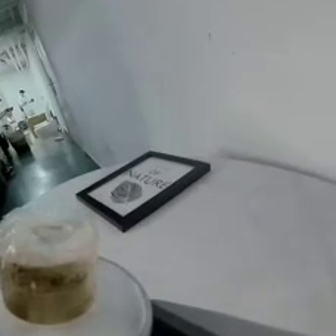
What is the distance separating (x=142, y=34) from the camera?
0.657m

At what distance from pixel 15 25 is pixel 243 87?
15.252 feet

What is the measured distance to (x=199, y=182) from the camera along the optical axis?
40.6 centimetres

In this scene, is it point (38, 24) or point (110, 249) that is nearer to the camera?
point (110, 249)

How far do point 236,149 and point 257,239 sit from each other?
29.9 cm

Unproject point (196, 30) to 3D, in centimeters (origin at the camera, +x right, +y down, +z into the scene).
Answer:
(8.2, -29.2, 48.6)

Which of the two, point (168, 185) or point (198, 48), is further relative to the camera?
point (198, 48)

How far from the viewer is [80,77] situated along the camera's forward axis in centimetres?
151.6

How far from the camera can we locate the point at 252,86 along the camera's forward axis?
0.443 metres

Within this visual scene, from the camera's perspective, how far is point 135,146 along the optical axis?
1.142 metres

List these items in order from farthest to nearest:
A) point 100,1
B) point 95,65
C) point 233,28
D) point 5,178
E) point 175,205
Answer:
point 5,178
point 95,65
point 100,1
point 233,28
point 175,205

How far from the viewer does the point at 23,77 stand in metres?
3.809

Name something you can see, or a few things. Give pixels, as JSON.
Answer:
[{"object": "small bottle", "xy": [46, 323]}]

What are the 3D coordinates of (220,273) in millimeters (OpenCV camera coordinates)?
(62, 109, 243)

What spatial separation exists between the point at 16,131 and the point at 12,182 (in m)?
1.664

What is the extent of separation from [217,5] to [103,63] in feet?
2.487

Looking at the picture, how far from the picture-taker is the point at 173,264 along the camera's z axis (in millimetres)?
259

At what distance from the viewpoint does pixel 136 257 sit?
272 millimetres
